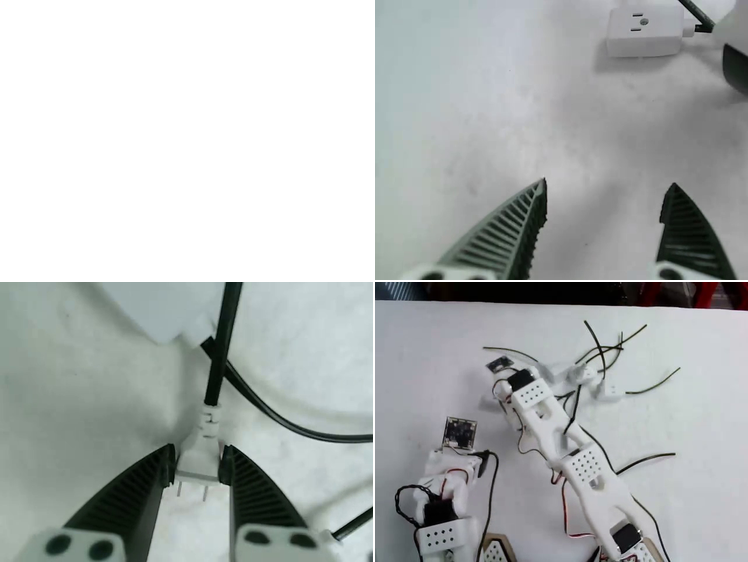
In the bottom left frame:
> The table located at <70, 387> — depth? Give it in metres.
Approximately 0.114 m.
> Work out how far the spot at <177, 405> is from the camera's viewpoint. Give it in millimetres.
About 117 mm from the camera.
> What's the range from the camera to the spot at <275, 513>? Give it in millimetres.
Estimated at 86 mm.
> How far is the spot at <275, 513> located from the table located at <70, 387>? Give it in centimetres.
Looks like 9.5 cm.
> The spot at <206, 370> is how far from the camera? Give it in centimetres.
About 11.0 cm from the camera.
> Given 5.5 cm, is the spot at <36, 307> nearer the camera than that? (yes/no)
No
